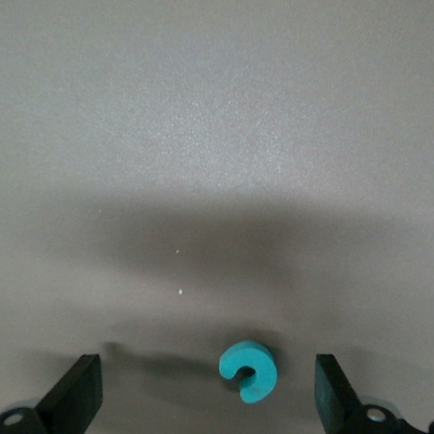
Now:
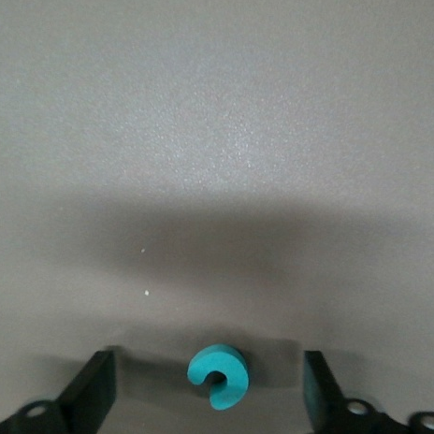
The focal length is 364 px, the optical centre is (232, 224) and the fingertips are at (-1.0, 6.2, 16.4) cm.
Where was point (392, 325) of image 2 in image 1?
[406, 323]
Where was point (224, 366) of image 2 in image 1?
[253, 361]
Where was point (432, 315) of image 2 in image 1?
out of view
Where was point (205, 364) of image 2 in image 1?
[235, 359]
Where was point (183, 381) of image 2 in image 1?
[214, 375]
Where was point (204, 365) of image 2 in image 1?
[235, 360]
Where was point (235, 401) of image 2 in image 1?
[264, 395]
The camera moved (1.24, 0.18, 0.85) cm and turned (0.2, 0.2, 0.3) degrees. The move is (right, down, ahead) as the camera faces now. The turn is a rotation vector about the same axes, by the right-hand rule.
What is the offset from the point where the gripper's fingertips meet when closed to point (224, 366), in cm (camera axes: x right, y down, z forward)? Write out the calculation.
Same point in image 1: (253, 361)
Lens distortion: small
Corrected for the turn = (253, 361) rotated by (-0.2, -0.2, -0.3) degrees = (252, 362)
Parallax in x = 252 − 224 = 28 px
Pixels from centre = 252 − 232 = 20 px
Depth = (focal length × move right − pixels from centre × move ahead) ÷ parallax = (364 × 1.24 − 20 × 0.85) ÷ 28 = (451.36 − 17) ÷ 28 = 434.36 ÷ 28 = 15.5 cm
Right of the camera = (x − centre x) × depth ÷ focal length = (224 − 232) × 15.5 ÷ 364 = -0.3 cm
Down from the camera = (y − centre y) × depth ÷ focal length = (366 − 224) × 15.5 ÷ 364 = 6.0 cm
From the fingertips = (right, down, depth) − fingertips = (-0.3, 6.0, 15.5) − (-1.0, 6.2, 16.4) = (0.7, -0.2, -0.9) cm
Between the fingers? yes
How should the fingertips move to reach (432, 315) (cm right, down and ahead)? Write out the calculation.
Same point in image 1: out of view, so can't triangulate
Estimated depth ≈ 15.1 cm
Right of the camera = (x − centre x) × depth ÷ focal length = (432 − 232) × 15.1 ÷ 364 = 8.3 cm
Down from the camera = (y − centre y) × depth ÷ focal length = (315 − 224) × 15.1 ÷ 364 = 3.8 cm
From the fingertips = (right, down, depth) − fingertips = (8.3, 3.8, 15.1) − (-1.0, 6.2, 16.4) = (9.3, -2.4, -1.3) cm
Between the fingers? no
